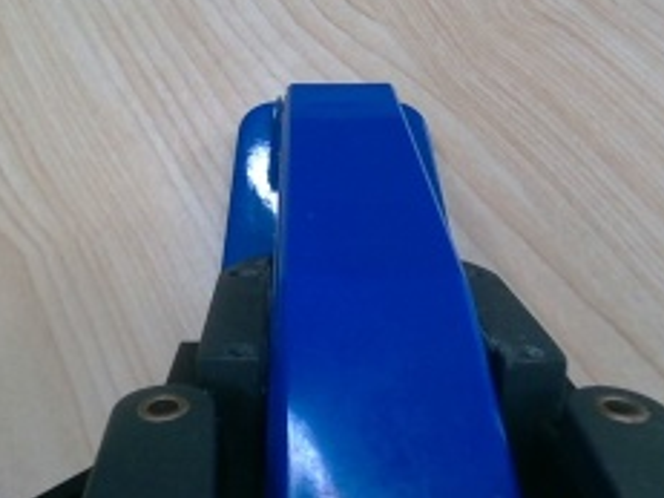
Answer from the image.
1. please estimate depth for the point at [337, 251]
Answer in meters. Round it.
0.09 meters.
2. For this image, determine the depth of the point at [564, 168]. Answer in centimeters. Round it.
17 centimeters.
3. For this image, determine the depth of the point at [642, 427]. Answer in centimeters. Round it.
7 centimeters.
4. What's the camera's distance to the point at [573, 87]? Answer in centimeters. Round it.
19 centimeters.
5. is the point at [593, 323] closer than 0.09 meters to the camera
No.
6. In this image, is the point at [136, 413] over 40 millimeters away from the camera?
Yes.
